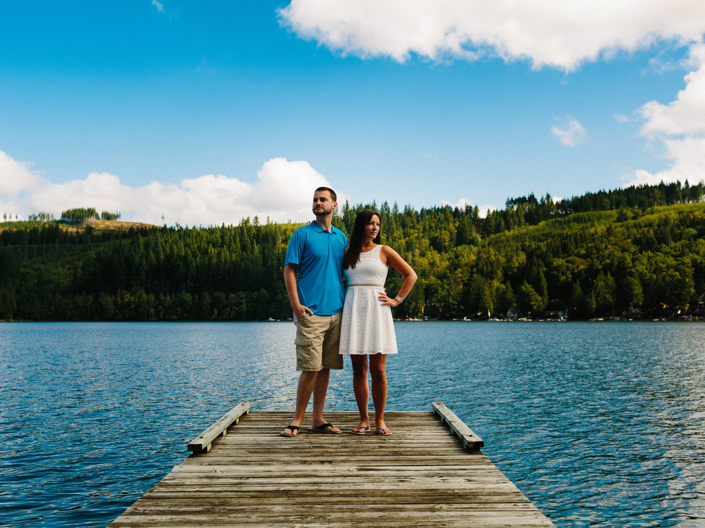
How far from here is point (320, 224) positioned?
721cm

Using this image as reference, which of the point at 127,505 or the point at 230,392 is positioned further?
the point at 230,392

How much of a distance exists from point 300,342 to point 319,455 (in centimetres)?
144

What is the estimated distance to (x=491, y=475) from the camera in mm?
5782

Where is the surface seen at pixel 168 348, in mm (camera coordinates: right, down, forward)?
(-20539, 9390, 58885)

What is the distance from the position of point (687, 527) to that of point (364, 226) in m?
8.52

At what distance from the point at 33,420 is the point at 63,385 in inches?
408

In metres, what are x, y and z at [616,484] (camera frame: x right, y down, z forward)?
(6.04, 5.06, 12.23)

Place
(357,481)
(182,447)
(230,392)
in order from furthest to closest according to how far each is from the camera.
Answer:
(230,392) > (182,447) > (357,481)

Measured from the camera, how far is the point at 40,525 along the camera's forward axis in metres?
9.15

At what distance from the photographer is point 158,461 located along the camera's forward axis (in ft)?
44.0

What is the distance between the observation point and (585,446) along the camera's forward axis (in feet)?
51.3

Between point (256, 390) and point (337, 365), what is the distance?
830 inches

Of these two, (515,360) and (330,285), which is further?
(515,360)

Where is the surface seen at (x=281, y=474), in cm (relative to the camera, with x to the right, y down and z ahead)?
(-78, 228, 575)

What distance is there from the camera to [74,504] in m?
10.2

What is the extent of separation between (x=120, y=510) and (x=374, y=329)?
21.8ft

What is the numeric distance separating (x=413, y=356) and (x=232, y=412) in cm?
4052

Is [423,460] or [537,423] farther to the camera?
[537,423]

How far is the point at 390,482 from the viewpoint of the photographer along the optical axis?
18.0 feet

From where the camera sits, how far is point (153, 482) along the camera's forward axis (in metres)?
11.7

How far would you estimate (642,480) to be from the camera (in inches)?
495

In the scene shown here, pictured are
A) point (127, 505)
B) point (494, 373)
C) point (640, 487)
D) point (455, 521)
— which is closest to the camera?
point (455, 521)
